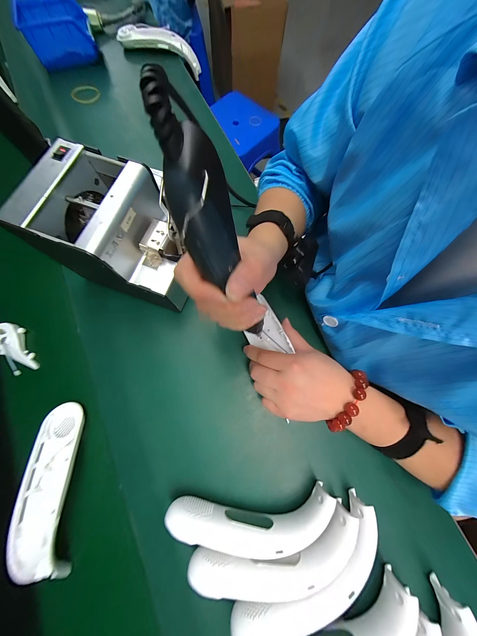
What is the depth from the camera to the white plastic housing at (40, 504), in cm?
26.7
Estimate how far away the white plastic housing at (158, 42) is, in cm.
51.1
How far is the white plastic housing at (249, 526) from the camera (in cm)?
25.2
